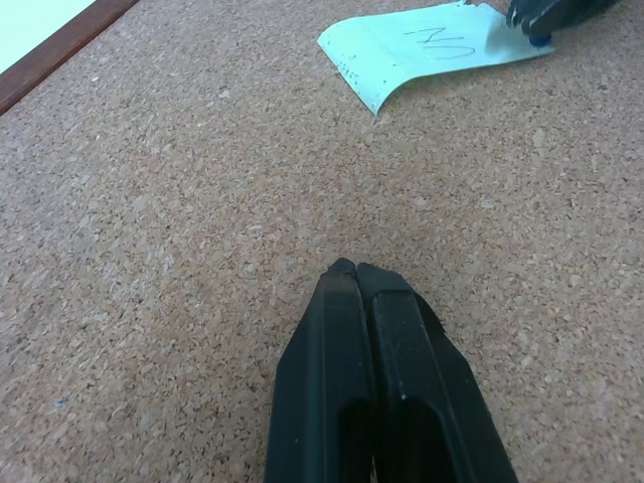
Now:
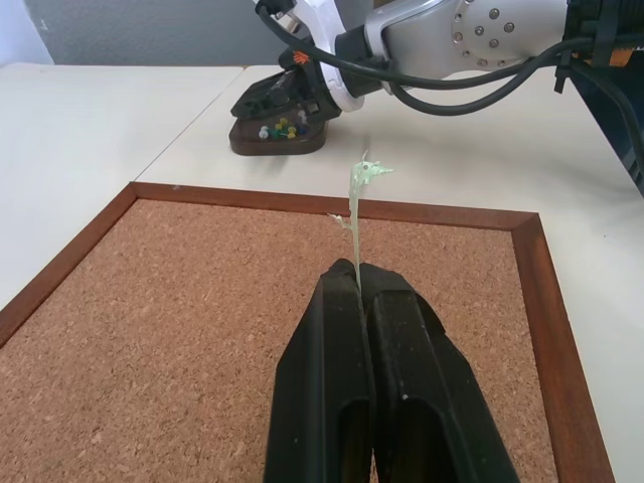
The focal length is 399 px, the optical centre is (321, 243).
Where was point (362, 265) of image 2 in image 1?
on the gripper
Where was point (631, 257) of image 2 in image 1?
out of view
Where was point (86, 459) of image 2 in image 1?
[215, 108]
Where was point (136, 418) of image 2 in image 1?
[266, 82]
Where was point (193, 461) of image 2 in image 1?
[332, 122]
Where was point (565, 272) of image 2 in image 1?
out of view
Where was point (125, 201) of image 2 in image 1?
out of view
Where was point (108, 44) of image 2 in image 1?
out of view
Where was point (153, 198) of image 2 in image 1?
out of view
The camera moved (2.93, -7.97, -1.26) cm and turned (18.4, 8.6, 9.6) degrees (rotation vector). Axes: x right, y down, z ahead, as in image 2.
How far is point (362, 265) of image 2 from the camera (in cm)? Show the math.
Match in image 1: it moves with the camera, so can't triangulate
Depth ≈ 9.2 cm
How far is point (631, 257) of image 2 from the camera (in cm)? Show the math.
Match in image 1: out of view, so can't triangulate
Depth ≈ 23.8 cm
